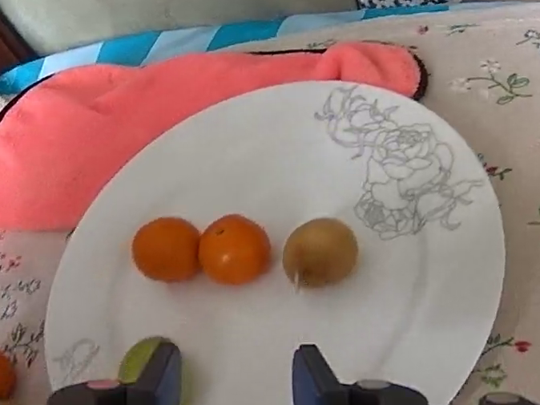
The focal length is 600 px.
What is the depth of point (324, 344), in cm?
22.3
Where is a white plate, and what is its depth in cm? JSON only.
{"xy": [289, 154], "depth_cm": 28.8}
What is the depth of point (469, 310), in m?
0.20
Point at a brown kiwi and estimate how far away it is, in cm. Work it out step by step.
Pixel: (320, 252)
Opposite edges: (282, 265), (357, 240)
Apparent span = √((357 − 282)² + (265 − 240)²) = 79 px
Physical span ≈ 3.1 cm
Depth = focal length × physical span / apparent span = 600 × 3.1 / 79 = 23.5 cm
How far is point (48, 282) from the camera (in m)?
0.32
